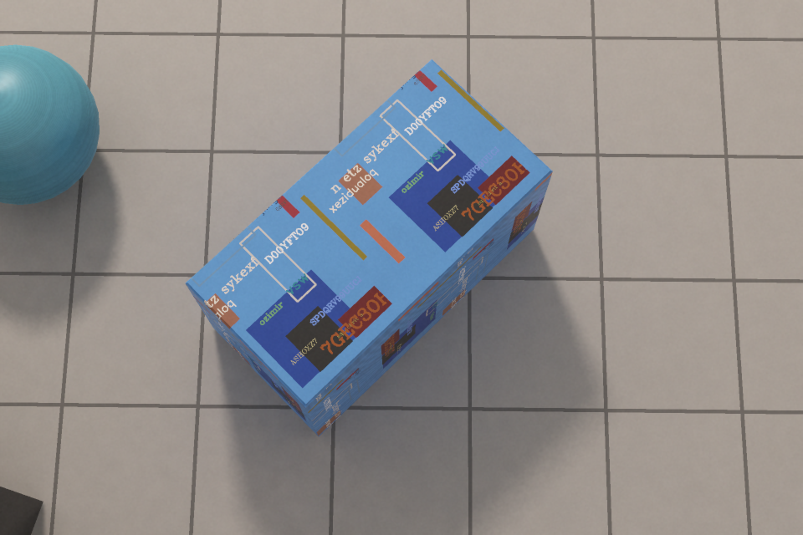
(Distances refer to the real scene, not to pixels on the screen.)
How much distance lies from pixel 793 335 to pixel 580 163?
0.118 meters

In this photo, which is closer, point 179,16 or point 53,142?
point 53,142

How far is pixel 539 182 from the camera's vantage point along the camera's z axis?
48.4cm

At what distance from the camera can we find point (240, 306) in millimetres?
471

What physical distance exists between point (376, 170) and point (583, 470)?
15.4cm

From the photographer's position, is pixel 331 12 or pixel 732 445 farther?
pixel 331 12

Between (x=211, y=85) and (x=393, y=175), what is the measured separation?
0.132 meters

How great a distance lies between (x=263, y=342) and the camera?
46.7 centimetres

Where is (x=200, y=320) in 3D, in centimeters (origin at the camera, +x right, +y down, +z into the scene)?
(-8.6, 2.3, 54.7)

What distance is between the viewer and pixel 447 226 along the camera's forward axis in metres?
0.479

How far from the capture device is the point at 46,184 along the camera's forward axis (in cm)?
52.1

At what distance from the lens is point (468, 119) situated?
49.1 centimetres

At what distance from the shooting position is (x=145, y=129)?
22.46 inches

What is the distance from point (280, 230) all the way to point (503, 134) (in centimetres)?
9.3

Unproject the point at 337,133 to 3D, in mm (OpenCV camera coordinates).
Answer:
(-29, -60, 570)

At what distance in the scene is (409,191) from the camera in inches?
19.00

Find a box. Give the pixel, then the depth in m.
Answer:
[373,246], 0.477 m

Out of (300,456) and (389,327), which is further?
(300,456)
